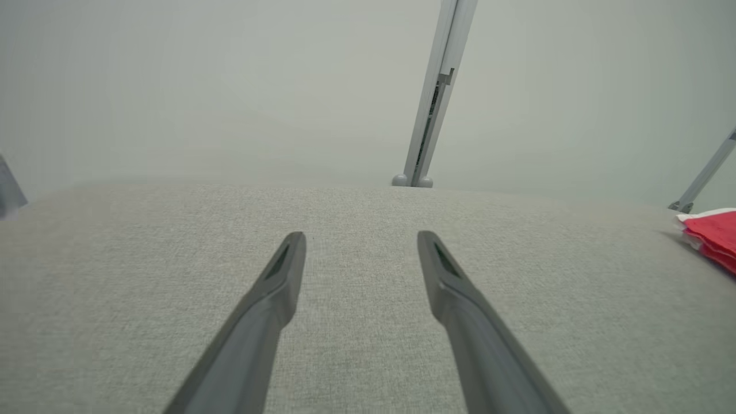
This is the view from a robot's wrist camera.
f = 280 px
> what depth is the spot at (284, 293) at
Approx. 8.0 cm
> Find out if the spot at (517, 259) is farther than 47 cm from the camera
No
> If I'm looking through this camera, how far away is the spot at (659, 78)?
Approx. 70.3 cm
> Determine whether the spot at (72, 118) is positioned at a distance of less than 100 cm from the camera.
Yes
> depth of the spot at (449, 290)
Approx. 7.8 cm
